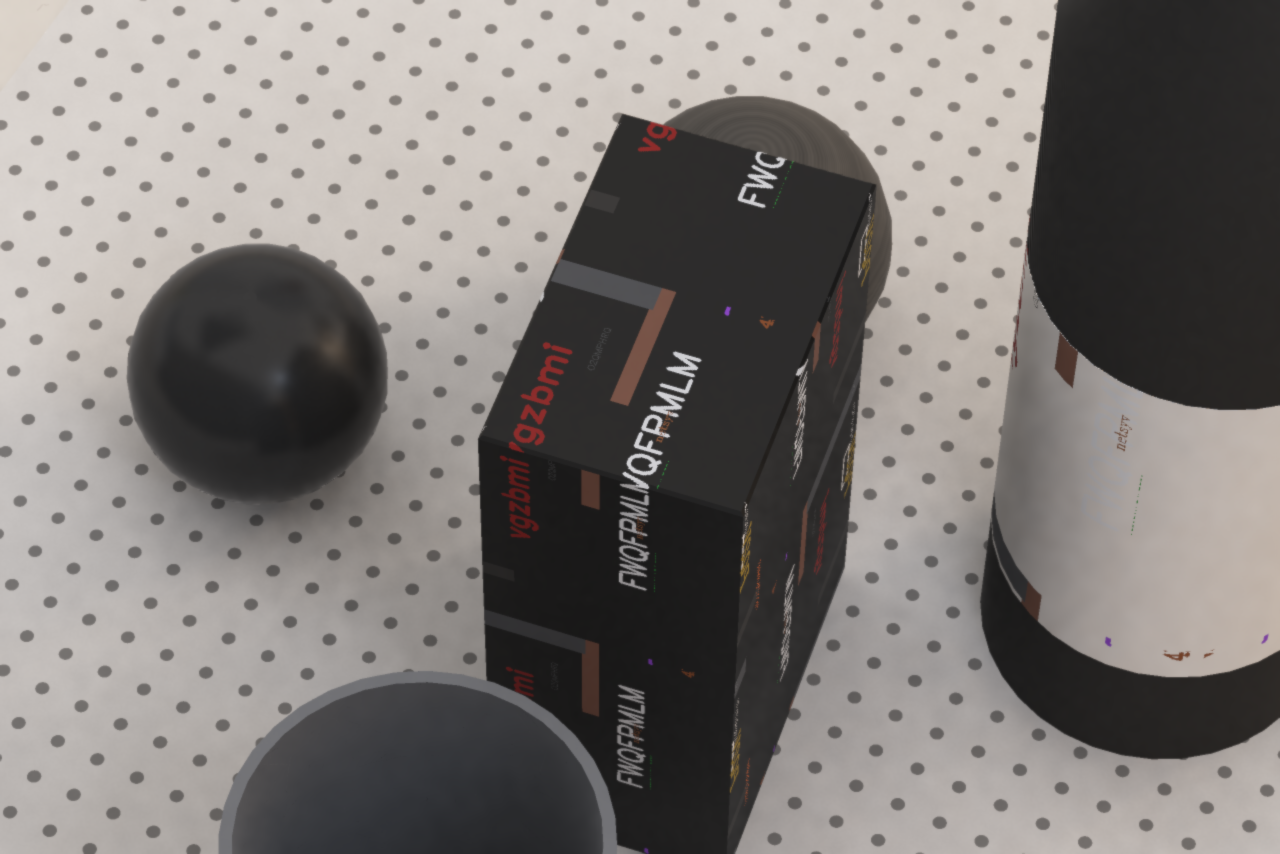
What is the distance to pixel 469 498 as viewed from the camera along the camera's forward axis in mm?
1215

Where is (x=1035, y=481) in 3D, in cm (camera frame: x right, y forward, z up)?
(9.4, 110.8, -1.3)

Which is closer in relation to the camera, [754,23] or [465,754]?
[465,754]

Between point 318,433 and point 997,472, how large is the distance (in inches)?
6.71

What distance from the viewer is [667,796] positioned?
112.8cm

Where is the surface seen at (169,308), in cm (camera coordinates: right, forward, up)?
(-11.8, 117.5, 3.0)

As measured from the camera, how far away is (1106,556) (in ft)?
3.626

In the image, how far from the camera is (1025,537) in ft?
3.707

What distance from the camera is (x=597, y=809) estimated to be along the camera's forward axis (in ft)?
3.404

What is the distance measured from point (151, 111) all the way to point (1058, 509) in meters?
0.314

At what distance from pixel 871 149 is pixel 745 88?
0.132 ft

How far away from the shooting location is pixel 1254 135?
974mm

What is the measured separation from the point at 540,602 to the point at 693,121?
0.176 m

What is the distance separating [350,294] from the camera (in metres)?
1.185

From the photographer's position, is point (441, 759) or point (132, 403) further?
point (132, 403)

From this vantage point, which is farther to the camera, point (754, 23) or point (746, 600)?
point (754, 23)

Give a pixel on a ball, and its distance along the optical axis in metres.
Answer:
(257, 373), 1.163 metres

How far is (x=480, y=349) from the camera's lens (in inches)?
48.89
